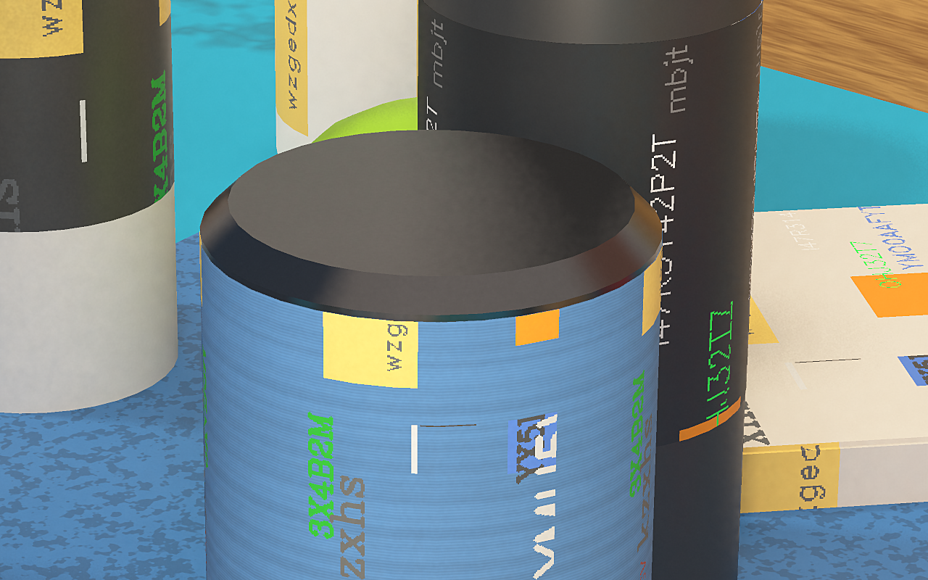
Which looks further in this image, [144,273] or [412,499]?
[144,273]

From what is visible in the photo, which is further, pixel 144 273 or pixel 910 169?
pixel 910 169

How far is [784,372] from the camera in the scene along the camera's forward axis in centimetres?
72.1

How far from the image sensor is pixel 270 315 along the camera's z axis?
487 millimetres

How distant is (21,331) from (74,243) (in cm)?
2.2

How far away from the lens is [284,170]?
1.698 ft

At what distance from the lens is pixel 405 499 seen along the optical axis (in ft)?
1.60

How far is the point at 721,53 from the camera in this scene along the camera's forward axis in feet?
1.98

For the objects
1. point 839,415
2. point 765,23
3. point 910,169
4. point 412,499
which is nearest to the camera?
point 412,499

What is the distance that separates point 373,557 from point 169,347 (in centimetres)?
26.3

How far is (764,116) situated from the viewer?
905 mm

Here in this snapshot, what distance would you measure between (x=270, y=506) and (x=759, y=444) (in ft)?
0.68

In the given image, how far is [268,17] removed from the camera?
3.202ft

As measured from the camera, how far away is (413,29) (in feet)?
2.68

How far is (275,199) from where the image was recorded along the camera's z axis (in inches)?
19.94

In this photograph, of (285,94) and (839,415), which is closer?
(839,415)

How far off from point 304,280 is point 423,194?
3.2cm

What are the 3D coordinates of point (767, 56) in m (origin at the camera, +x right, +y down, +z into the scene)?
(0.104, -0.080, 1.219)

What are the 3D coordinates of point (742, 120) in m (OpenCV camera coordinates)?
(0.048, -0.029, 0.615)

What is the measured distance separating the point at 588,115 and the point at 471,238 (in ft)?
0.36

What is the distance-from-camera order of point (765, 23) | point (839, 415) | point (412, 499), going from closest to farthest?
point (412, 499)
point (839, 415)
point (765, 23)

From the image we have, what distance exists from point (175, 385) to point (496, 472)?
0.27 metres

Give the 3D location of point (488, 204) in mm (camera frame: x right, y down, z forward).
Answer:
(3, -12, 506)
